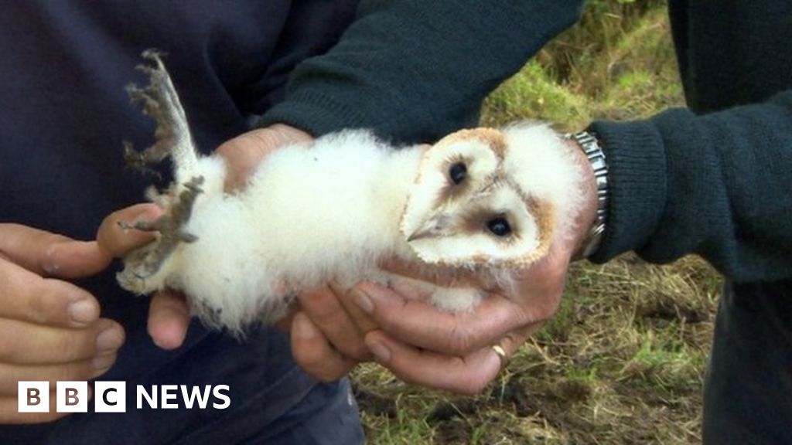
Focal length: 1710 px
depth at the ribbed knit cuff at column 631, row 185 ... 0.953 meters.
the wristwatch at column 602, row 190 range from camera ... 0.962 meters.
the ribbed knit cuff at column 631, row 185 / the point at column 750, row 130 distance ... 0.076 meters.
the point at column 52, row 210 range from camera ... 1.024 meters.
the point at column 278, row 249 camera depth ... 0.959 meters.
